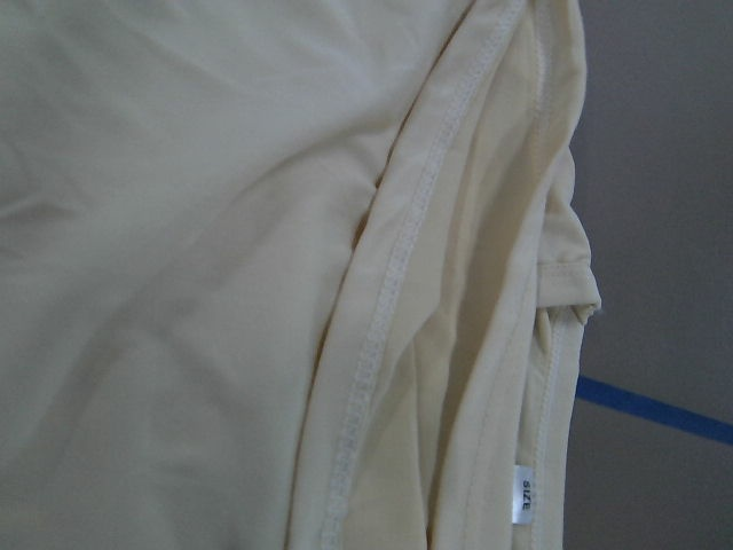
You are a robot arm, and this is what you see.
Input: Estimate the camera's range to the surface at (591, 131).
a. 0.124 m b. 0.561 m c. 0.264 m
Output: c
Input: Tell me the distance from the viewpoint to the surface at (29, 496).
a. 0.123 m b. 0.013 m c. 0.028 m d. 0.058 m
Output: a
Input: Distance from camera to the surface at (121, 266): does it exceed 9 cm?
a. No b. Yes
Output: b
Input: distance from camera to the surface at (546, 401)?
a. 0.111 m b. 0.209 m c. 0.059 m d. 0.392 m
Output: b
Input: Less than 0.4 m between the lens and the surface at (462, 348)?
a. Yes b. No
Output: a
